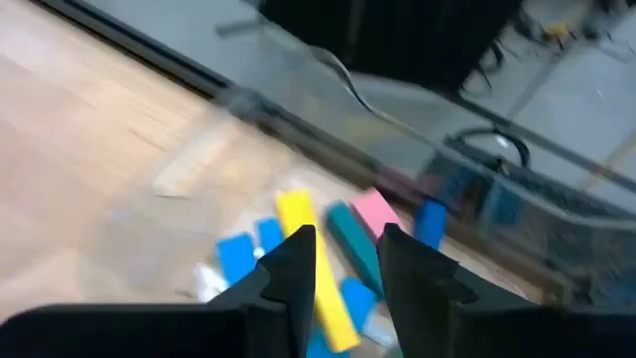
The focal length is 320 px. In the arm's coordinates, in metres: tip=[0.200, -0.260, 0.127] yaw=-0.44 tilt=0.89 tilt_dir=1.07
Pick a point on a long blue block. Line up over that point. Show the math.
Long blue block: pixel (235, 249)
Going straight down, the gripper lands at: (323, 295)
Gap right in the image ≈ -0.061 m
Gap up in the image ≈ 0.031 m
Image right, in the arm's axes = (cos(yaw), sin(yaw)) = (cos(-0.44), sin(-0.44)) = (0.905, -0.426)
Image up, in the arm's axes = (-sin(yaw), cos(yaw)) = (0.426, 0.905)
Move = gap right * image right + gap up * image up = -0.061 * (0.905, -0.426) + 0.031 * (0.426, 0.905) = (-0.042, 0.054) m
Target = tip + move = (0.200, -0.260) + (-0.042, 0.054) = (0.158, -0.206) m
Length of the move = sqrt((-0.042)^2 + 0.054^2) = 0.068 m
Lined up to begin with (within 0.02 m)? 0.068 >= 0.02, so no
